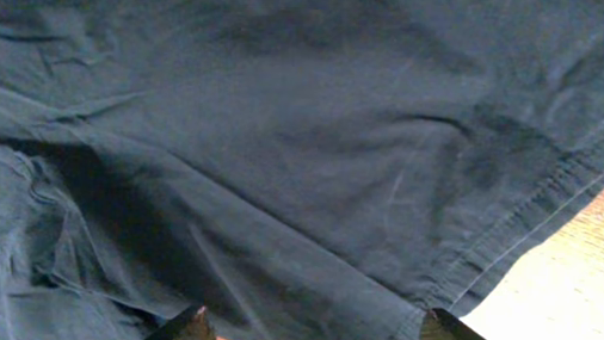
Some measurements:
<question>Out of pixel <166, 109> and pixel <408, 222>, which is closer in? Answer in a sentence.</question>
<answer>Pixel <408, 222> is nearer.</answer>
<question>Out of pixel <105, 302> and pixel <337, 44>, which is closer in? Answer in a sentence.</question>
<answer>Pixel <337, 44> is nearer.</answer>
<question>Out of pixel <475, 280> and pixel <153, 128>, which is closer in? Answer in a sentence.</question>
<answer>Pixel <475, 280> is nearer.</answer>
